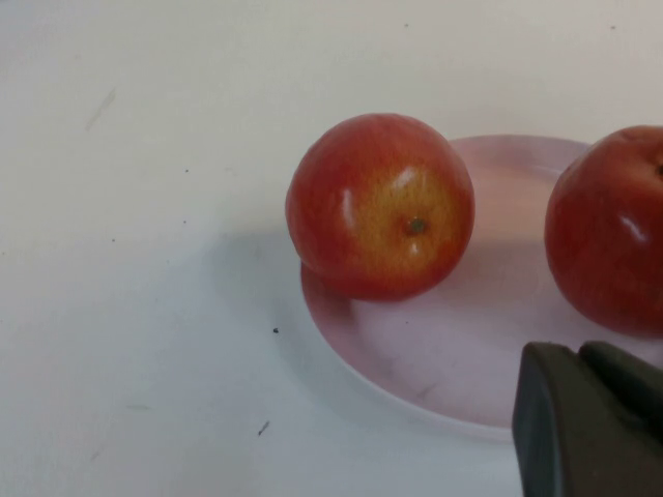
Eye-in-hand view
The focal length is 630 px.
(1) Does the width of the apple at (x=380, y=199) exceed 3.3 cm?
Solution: yes
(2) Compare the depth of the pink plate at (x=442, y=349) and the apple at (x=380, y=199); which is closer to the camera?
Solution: the apple
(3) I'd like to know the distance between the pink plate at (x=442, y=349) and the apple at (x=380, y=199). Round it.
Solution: 8 cm
